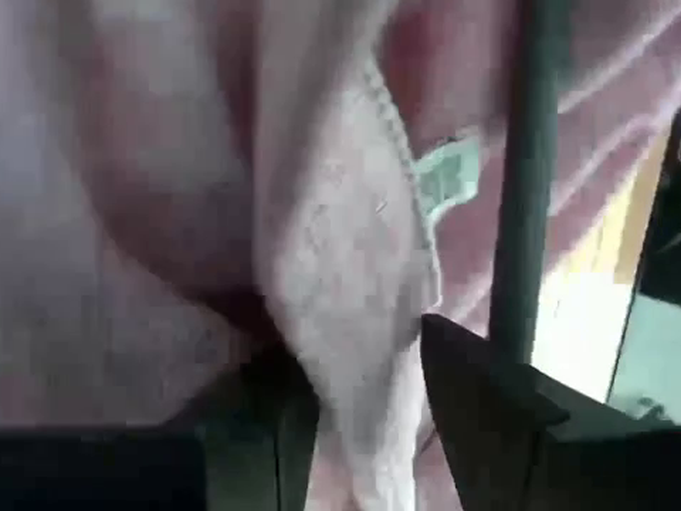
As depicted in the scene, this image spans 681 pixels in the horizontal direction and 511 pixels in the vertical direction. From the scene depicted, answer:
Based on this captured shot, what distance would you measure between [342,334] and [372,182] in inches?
1.27

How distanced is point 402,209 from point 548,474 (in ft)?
0.197

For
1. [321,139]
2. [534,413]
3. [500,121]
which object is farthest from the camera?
[500,121]

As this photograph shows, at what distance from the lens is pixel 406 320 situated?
0.106m

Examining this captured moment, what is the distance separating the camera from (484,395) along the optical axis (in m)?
0.073

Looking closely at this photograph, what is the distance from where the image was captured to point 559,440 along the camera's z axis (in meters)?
0.054

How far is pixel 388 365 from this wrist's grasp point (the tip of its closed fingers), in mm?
7

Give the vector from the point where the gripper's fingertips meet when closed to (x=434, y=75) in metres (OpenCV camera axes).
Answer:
(0.014, -0.064, 0.002)

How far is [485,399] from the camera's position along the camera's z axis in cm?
7.2

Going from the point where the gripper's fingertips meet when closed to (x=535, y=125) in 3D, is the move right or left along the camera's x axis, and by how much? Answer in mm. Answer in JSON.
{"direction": "right", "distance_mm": 39}

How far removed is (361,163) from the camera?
9.4cm

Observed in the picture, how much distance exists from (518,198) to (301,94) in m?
0.059

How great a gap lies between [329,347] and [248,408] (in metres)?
0.034

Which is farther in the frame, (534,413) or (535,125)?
(535,125)

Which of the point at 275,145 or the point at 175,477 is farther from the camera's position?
the point at 275,145

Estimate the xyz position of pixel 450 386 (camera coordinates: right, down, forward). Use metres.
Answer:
(0.020, 0.025, 0.086)

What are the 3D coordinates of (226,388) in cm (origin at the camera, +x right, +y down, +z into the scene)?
(-1.7, 2.0, 6.8)

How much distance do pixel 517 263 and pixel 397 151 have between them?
41 millimetres

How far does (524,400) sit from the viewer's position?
6.5 centimetres

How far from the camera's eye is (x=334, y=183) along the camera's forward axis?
9.1 centimetres

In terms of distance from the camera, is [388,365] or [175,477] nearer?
[175,477]

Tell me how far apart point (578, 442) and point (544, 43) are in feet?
0.319

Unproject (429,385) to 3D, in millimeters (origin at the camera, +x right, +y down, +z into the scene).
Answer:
(19, 28, 98)

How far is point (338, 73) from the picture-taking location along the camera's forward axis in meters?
0.086

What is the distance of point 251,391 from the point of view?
67 millimetres

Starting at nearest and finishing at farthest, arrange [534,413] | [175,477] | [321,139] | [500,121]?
1. [175,477]
2. [534,413]
3. [321,139]
4. [500,121]
